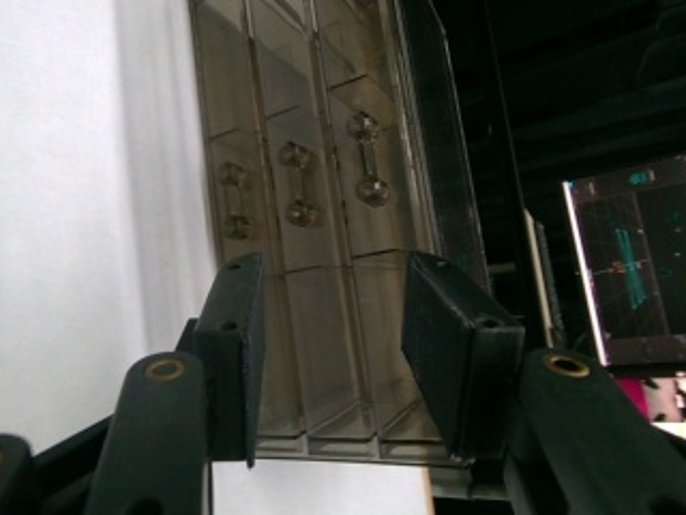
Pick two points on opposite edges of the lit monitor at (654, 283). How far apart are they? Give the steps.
Actual size ≈ 57.5 cm
Endpoints: (628, 168), (672, 361)
Size in pixels = √((672 - 628)² + (361 - 168)²) = 198 px
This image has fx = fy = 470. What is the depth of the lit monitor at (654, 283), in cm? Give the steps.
Depth = focal length · actual size / size in pixels = 470 · 57.5 / 198 = 136.5 cm
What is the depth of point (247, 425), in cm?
7.4
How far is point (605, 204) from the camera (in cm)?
141.7
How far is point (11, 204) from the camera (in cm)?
14.6
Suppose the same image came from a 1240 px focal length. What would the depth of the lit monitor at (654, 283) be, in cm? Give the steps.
Depth = focal length · actual size / size in pixels = 1240 · 57.5 / 198 = 360.1 cm
